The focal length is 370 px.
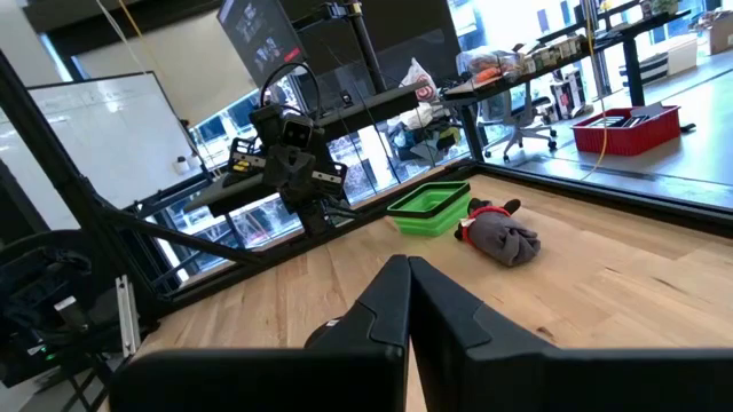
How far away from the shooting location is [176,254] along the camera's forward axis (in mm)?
3130

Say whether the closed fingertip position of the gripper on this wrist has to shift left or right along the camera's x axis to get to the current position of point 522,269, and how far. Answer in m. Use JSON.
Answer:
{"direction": "right", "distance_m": 0.161}

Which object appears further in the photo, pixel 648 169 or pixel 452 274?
pixel 648 169

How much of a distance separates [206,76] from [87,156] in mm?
1148

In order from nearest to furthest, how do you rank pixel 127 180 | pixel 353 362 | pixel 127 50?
pixel 353 362 < pixel 127 180 < pixel 127 50

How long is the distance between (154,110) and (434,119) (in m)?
2.23

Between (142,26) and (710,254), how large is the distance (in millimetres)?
3671

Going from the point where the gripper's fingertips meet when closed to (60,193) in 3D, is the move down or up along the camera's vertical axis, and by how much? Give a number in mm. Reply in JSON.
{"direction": "up", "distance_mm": 41}

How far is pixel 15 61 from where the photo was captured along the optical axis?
8.468 feet

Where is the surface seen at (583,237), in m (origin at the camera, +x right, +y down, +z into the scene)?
(0.248, 0.036, 0.434)

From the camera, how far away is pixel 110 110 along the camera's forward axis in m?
2.56

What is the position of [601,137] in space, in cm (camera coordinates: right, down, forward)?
(164.6, -49.9, 264.8)

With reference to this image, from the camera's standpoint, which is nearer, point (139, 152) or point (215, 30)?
point (139, 152)

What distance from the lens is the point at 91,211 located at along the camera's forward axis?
25.43 inches

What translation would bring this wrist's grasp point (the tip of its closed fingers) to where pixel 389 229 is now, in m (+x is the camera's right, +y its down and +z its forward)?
(0.020, 0.024, 0.582)

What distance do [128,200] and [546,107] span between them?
385.9 cm

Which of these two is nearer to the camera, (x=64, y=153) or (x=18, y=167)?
(x=64, y=153)

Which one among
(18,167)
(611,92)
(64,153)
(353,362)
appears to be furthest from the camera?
(611,92)

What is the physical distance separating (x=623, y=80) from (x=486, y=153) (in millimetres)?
1569

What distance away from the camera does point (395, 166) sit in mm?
3219

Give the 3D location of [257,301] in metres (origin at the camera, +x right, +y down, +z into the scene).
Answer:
(-0.198, 0.161, 0.626)

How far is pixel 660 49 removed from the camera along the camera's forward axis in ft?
12.07

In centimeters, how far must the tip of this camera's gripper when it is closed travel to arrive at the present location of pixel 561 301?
30.7

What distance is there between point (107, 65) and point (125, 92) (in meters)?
0.49

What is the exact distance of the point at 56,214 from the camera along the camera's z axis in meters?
2.19

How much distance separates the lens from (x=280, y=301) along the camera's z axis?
0.59 metres

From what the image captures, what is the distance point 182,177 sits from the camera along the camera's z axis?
293.4 centimetres
